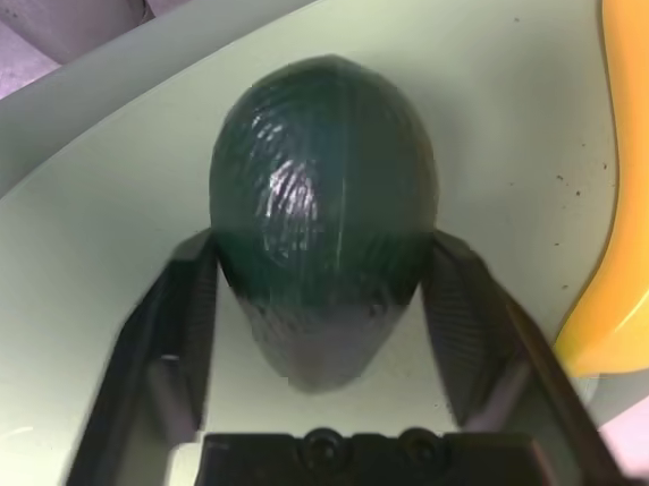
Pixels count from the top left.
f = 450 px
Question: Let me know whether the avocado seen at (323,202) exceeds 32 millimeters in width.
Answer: yes

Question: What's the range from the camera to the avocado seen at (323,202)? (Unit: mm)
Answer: 94 millimeters

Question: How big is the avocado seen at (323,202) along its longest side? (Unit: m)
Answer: 0.079 meters

